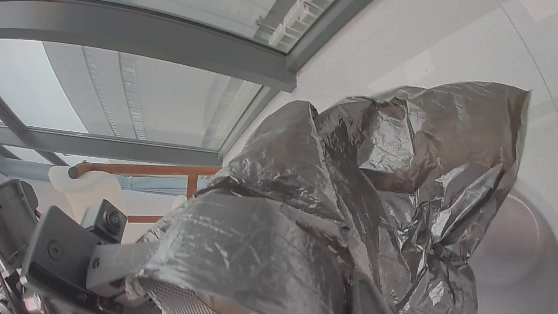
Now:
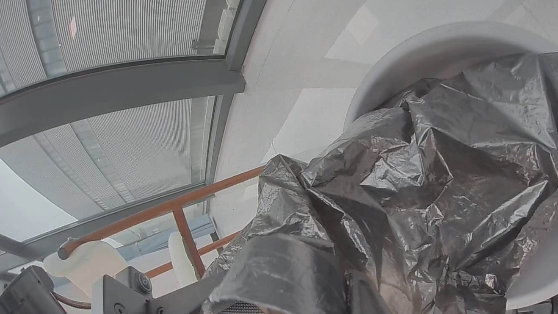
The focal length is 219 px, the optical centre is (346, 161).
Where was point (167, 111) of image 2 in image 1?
[213, 77]
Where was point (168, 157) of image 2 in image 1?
[195, 116]
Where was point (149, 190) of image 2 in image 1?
[164, 136]
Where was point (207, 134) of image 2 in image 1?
[239, 111]
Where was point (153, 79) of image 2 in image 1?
[215, 47]
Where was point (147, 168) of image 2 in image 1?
[172, 117]
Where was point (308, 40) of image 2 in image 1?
[368, 78]
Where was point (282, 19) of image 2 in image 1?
[352, 47]
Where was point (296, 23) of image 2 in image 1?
[364, 58]
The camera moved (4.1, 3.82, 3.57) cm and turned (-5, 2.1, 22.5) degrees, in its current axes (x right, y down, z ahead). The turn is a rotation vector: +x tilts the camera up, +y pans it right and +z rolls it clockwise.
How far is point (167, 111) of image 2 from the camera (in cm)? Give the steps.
Same point in image 1: (213, 77)
Lens distortion: too large to triangulate
Depth ≈ 86.9 cm
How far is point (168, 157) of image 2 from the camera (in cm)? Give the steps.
Same point in image 1: (195, 116)
Lens distortion: too large to triangulate
Depth ≈ 115.5 cm
